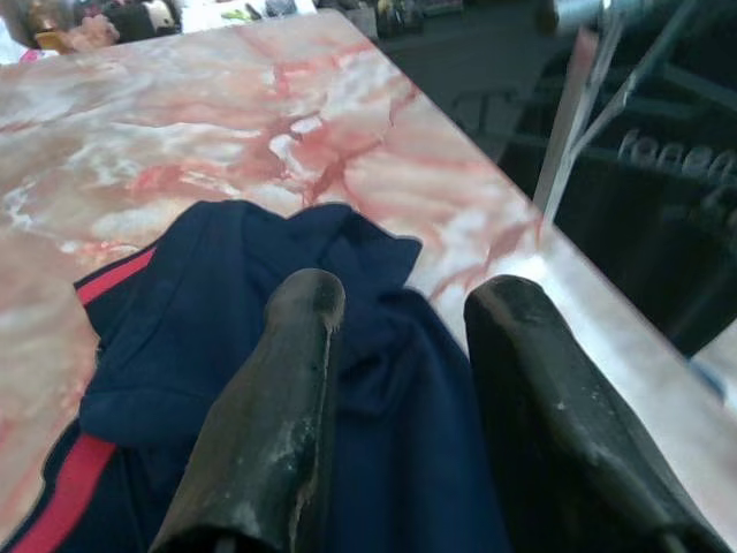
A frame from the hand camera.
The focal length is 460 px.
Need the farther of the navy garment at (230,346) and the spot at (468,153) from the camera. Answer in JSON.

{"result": "spot at (468,153)"}

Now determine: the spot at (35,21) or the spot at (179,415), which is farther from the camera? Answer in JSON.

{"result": "spot at (35,21)"}

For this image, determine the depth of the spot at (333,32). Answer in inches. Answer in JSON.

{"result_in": 21.2}

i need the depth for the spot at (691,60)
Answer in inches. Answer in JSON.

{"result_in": 15.2}

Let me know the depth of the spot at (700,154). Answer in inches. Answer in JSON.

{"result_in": 17.7}

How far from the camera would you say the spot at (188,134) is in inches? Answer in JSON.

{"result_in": 15.3}

